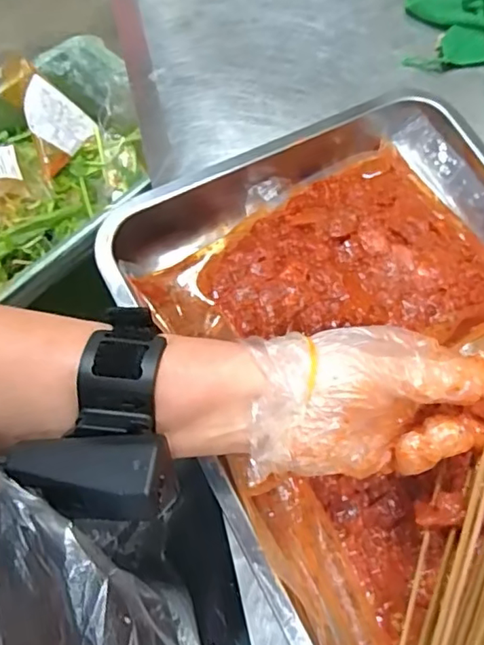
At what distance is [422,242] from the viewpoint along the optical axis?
0.384 m

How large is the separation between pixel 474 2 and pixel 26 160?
0.603m

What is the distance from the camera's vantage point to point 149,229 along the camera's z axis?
0.392 meters

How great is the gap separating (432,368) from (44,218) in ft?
2.073

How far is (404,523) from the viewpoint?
0.342 m

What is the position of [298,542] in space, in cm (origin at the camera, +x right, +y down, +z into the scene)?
(3.6, 13.6, 32.5)

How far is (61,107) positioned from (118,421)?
66.3cm

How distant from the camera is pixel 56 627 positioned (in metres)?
0.202

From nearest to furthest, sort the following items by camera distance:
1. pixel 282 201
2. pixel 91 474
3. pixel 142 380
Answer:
pixel 91 474
pixel 142 380
pixel 282 201

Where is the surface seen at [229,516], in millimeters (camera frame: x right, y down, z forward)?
(-6, 112, 308)

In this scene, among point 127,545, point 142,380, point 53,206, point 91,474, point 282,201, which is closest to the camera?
point 91,474

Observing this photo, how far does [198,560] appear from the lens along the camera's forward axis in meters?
0.359

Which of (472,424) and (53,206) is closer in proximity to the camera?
(472,424)

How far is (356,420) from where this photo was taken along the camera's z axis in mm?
258

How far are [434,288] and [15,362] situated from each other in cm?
26.8

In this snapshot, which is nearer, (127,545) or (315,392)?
(315,392)

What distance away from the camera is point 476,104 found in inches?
19.02

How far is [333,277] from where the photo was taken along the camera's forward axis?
14.77 inches

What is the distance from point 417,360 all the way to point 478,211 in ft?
0.669

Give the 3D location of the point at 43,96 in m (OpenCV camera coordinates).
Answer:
(-0.260, -0.300, 0.780)

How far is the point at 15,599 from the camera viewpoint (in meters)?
0.193

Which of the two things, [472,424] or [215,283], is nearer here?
[472,424]

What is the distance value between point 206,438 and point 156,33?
1.336ft
